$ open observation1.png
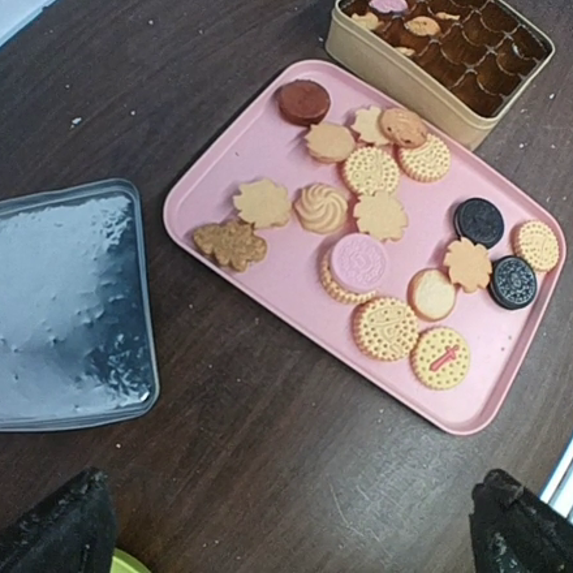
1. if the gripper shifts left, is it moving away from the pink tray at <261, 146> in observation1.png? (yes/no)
No
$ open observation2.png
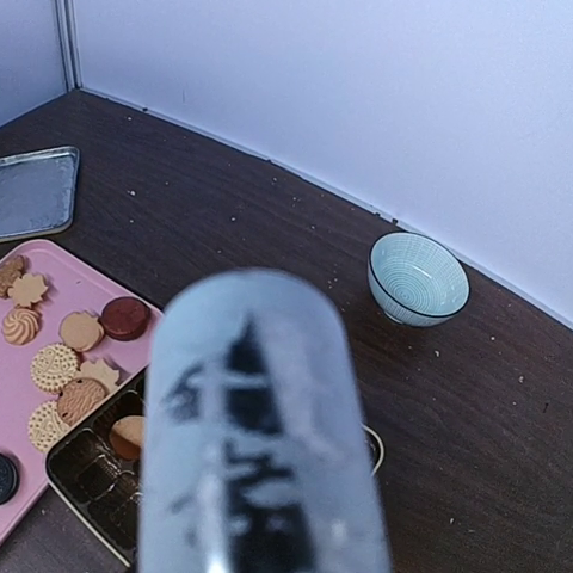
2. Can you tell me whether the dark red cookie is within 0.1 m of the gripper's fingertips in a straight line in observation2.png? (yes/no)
No
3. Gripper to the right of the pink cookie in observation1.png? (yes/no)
No
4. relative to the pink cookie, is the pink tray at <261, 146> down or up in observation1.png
Up
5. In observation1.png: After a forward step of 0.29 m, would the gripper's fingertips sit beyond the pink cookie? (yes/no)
Yes
